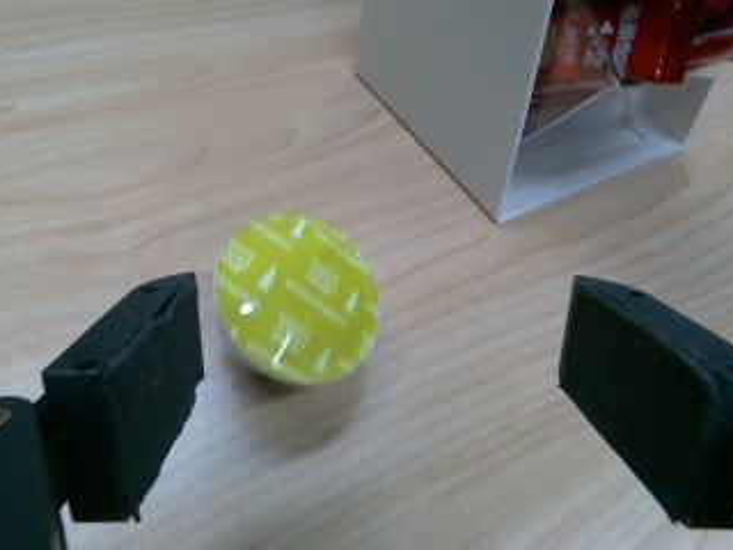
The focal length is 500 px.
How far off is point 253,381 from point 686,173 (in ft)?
0.811

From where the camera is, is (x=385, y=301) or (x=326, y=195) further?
(x=326, y=195)

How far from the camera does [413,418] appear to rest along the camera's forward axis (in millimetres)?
165

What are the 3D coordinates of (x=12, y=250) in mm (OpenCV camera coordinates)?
(-132, -9, 176)

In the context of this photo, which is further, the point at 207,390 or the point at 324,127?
the point at 324,127

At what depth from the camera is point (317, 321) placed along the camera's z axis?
5.75 inches

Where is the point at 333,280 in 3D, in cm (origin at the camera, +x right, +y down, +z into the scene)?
(-1.0, 0.2, 15.3)

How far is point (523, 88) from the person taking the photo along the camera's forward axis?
18.5cm

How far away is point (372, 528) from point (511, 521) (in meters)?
0.043

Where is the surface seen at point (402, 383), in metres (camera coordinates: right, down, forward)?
(0.012, 0.037, 0.171)

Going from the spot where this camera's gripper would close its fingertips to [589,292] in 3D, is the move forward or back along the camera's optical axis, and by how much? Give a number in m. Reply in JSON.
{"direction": "back", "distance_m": 0.022}

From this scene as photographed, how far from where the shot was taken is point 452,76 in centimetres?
21.4

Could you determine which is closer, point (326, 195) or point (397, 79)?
point (326, 195)

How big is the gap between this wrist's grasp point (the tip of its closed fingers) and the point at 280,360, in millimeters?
40

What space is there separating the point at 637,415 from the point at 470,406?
93 millimetres

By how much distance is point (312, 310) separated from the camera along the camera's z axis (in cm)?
14.7

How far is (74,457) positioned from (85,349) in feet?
0.048

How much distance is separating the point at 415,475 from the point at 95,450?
11.1 centimetres

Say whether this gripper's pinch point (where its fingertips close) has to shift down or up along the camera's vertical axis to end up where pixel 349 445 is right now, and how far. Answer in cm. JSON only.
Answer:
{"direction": "down", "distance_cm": 4.6}

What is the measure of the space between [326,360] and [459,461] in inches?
2.18

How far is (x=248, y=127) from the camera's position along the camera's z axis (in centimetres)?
23.8

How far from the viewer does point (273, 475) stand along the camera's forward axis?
147 mm

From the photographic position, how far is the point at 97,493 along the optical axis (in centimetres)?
6.6

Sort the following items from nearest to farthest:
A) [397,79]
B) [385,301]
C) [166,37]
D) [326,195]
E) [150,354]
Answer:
[150,354], [385,301], [326,195], [397,79], [166,37]

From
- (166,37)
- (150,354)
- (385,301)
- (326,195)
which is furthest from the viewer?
(166,37)

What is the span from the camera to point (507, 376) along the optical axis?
180 millimetres

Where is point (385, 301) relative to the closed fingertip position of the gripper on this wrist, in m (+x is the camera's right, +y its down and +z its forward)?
(0.005, 0.002, 0.077)
